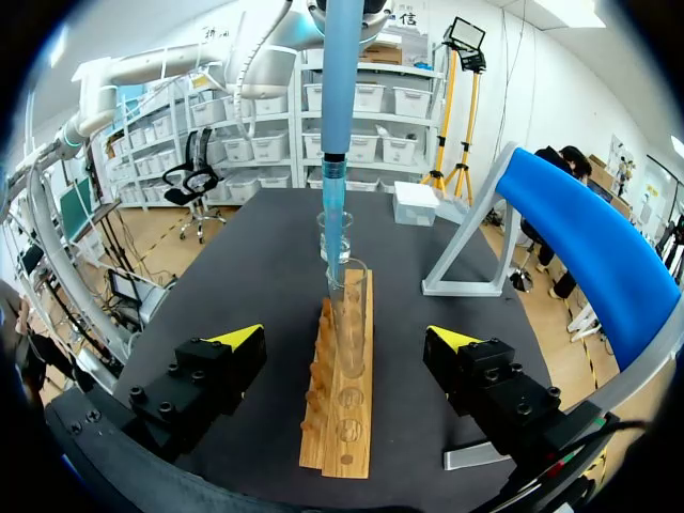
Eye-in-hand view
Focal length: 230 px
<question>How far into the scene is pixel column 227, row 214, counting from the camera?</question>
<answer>~2.12 m</answer>
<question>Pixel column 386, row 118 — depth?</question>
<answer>~1.51 m</answer>
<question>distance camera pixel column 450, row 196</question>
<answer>~0.64 m</answer>
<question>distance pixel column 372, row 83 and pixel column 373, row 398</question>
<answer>~2.09 m</answer>
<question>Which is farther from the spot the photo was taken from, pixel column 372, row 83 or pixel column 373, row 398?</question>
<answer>pixel column 372, row 83</answer>
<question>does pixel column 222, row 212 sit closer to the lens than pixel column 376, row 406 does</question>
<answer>no</answer>
